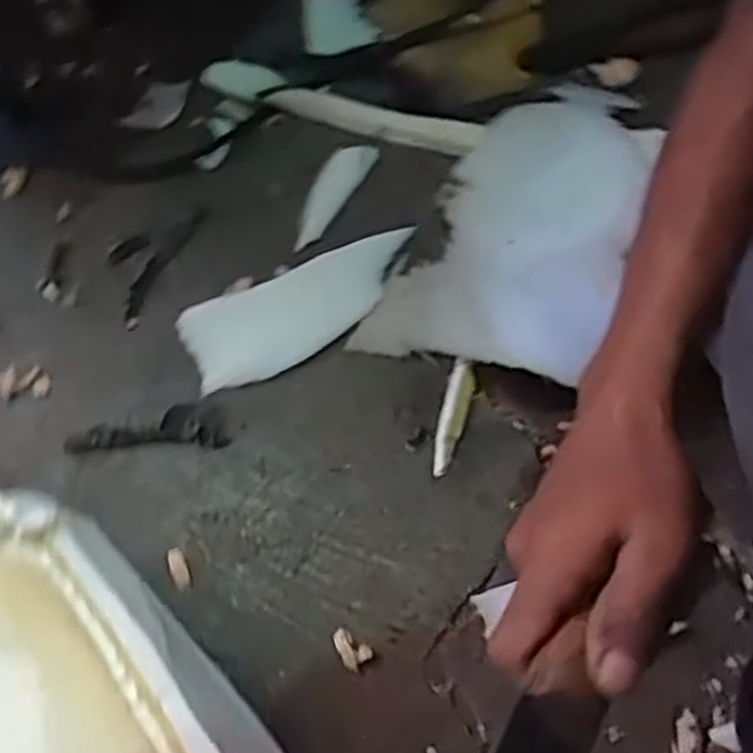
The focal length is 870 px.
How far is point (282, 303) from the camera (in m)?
0.60
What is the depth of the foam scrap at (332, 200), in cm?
65.0
